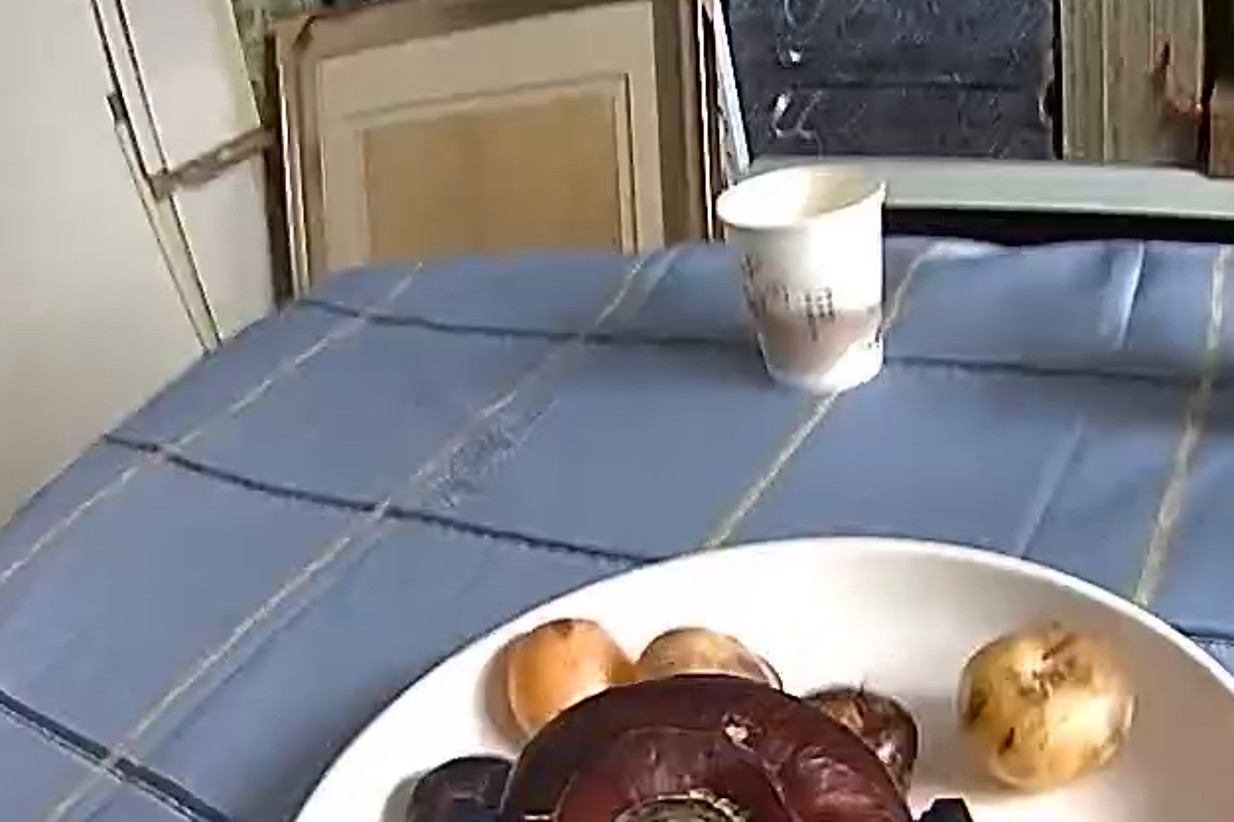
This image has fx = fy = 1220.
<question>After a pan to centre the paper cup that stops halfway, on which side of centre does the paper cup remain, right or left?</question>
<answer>right</answer>
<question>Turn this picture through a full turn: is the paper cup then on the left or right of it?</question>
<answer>right</answer>
